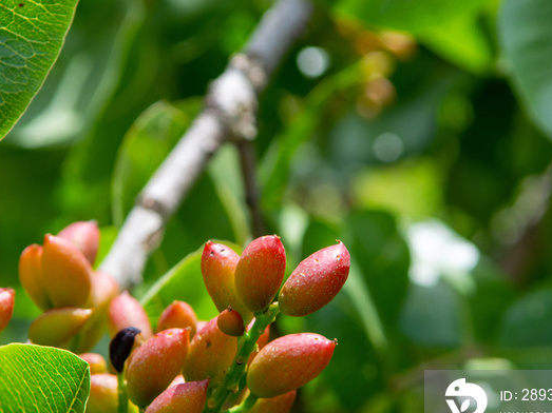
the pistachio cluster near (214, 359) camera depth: 0.203 m
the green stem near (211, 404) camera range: 0.200 m
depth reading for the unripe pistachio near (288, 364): 0.192 m
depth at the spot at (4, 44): 0.213 m
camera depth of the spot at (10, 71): 0.214 m
